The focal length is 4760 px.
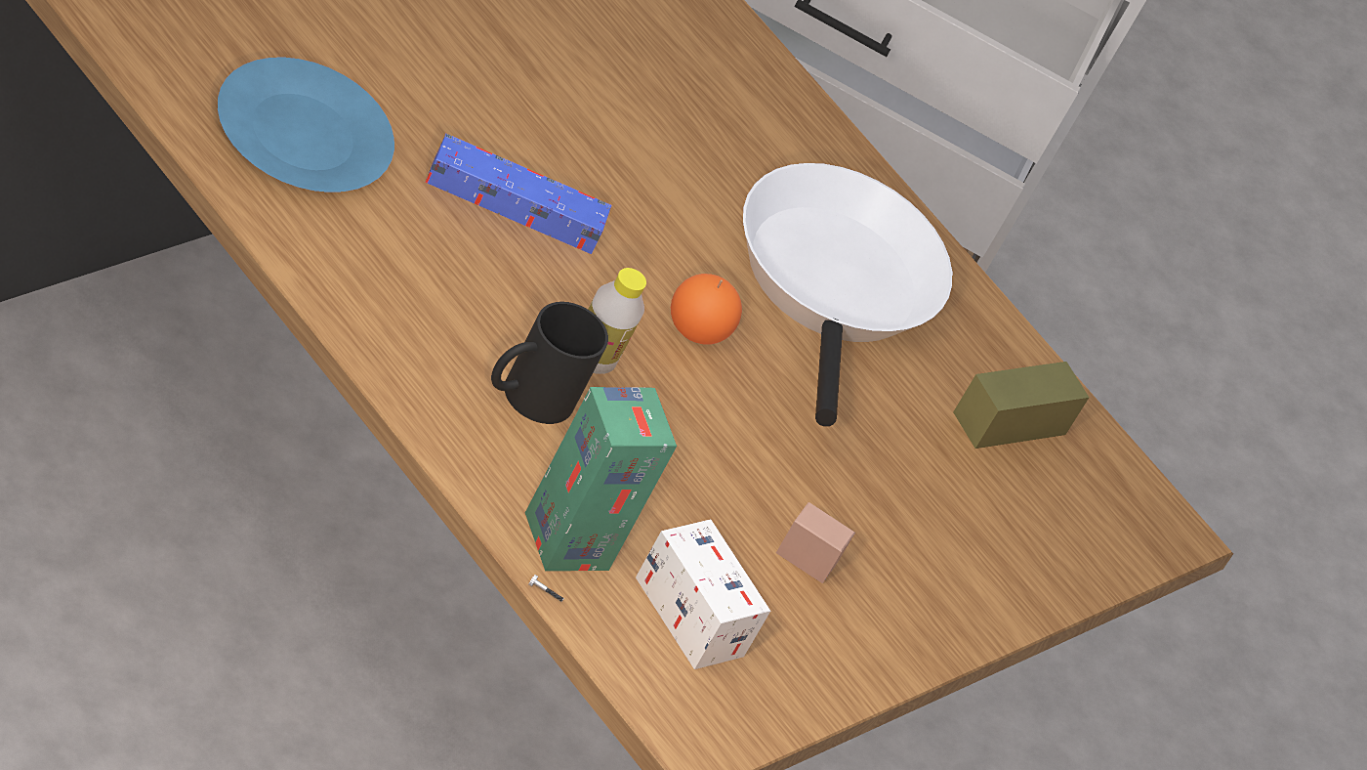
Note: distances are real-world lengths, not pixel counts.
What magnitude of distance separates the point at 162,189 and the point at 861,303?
1.200m

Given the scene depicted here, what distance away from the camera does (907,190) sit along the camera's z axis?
5217 millimetres

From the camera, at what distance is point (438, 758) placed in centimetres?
562.7

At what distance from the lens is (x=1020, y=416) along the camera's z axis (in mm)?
4968

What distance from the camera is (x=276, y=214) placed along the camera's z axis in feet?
15.862

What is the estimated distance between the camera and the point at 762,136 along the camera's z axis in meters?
5.189

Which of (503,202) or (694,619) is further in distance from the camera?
(503,202)

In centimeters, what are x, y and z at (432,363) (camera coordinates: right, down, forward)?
(-25.2, -2.2, 477.3)

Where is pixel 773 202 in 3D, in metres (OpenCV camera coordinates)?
(0.097, -0.195, 5.098)

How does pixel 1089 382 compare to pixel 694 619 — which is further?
pixel 1089 382

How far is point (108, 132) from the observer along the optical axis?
572.0 centimetres

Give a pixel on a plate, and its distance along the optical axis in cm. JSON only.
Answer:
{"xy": [306, 124], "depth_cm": 493.3}

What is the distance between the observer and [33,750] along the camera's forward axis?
5417 mm

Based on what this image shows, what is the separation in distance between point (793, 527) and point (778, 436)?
0.171m

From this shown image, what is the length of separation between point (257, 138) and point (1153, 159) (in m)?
2.271

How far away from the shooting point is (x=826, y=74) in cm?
579.9

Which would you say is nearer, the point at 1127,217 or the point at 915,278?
the point at 915,278

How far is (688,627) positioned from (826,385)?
36.7 cm
